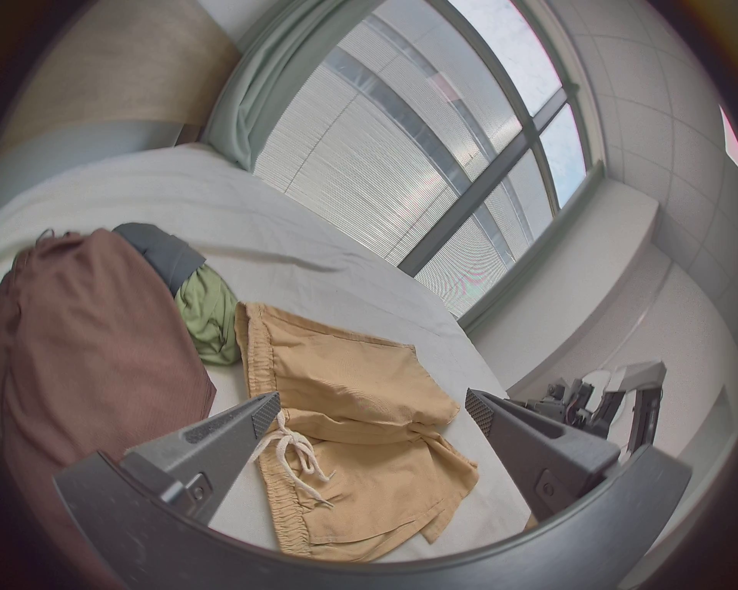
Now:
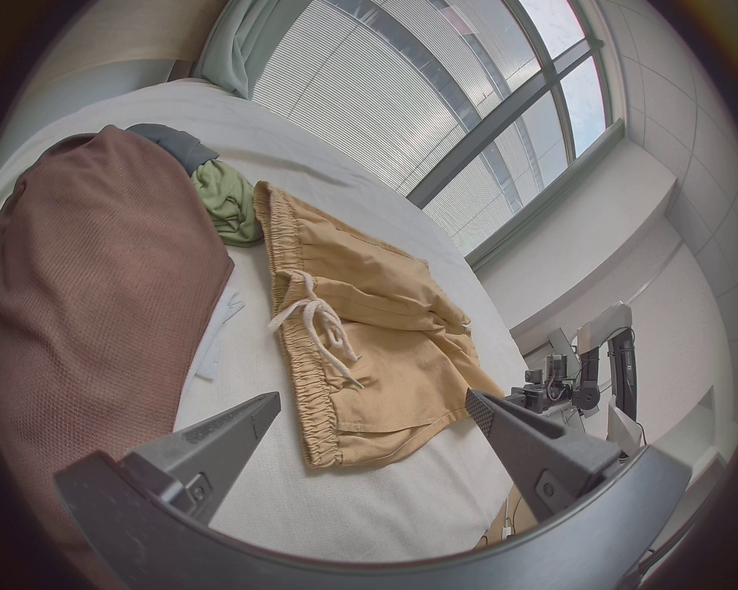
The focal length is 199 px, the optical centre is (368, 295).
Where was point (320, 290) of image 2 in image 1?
[292, 421]
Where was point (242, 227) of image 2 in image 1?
[223, 350]
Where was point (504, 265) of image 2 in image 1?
[499, 322]
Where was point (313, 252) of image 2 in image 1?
[286, 384]
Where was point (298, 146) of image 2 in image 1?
[291, 229]
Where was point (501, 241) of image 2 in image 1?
[495, 299]
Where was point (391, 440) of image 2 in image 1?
[363, 547]
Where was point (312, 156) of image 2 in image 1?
[303, 240]
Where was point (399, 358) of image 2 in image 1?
[376, 468]
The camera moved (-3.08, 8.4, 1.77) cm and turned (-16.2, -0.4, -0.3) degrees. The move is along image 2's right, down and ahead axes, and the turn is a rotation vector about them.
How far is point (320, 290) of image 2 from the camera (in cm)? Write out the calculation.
In image 1: (292, 421)
Lens distortion: too large to triangulate
Depth ≈ 19.6 cm
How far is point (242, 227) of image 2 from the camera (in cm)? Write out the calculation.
In image 1: (223, 350)
Lens distortion: too large to triangulate
Depth ≈ 19.5 cm
